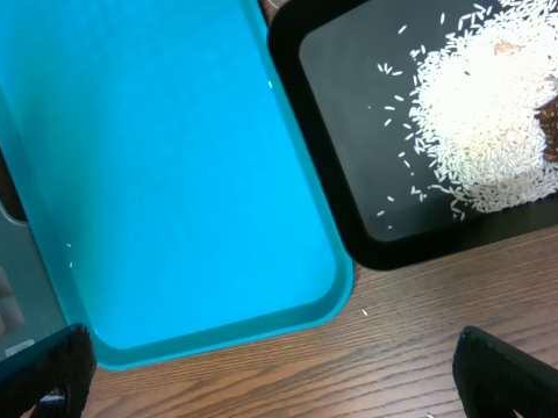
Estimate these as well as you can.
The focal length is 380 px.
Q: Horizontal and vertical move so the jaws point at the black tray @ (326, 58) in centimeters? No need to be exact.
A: 4 cm to the right and 6 cm up.
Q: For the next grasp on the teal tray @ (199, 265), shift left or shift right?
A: For the teal tray @ (199, 265), it's left.
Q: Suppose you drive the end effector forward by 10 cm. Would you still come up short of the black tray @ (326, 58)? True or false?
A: true
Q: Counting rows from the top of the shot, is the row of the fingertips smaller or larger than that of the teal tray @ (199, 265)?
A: The row number is larger for the fingertips.
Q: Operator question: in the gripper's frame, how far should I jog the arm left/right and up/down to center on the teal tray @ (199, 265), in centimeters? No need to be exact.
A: Move 7 cm to the left and 12 cm down.
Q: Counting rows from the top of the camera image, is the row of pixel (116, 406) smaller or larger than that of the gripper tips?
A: The row number is larger for pixel (116, 406).
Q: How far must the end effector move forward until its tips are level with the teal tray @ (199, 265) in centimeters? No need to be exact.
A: Close to 21 cm.
